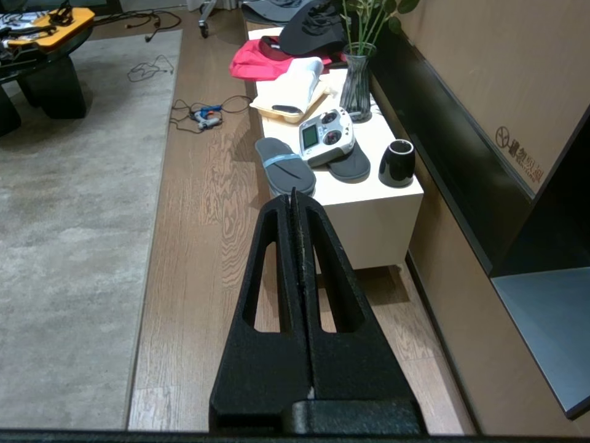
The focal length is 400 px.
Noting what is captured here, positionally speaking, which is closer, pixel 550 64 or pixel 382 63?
pixel 550 64

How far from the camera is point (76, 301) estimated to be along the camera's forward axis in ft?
4.17

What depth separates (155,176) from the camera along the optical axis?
1.70m

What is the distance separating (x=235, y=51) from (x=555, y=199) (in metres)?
2.22

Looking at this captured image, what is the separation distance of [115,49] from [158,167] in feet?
4.63

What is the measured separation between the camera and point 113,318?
1.23m

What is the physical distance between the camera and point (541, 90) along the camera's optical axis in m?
0.74

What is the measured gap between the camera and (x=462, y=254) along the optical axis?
1002mm

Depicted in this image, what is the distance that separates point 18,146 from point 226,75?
1.19m

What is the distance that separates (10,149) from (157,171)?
2.761 feet

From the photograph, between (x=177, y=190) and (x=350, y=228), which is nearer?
(x=350, y=228)

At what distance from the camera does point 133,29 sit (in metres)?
2.81

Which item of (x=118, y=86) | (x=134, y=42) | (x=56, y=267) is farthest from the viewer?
(x=134, y=42)

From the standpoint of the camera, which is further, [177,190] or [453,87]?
[177,190]

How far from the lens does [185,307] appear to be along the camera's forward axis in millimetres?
1260

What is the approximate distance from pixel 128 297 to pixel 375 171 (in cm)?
89.0

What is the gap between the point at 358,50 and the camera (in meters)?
1.15

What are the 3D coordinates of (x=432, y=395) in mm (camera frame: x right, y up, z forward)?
(360, -462, 1086)

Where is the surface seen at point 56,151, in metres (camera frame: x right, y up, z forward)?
(-1.180, 0.346, 1.836)

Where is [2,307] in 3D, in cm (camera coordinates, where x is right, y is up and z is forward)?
(-100.9, -29.5, 125.5)

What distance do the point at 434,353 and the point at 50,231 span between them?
4.777 feet

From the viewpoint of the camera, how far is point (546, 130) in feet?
2.42

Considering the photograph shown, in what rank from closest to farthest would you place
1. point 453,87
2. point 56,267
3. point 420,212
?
point 453,87 → point 420,212 → point 56,267
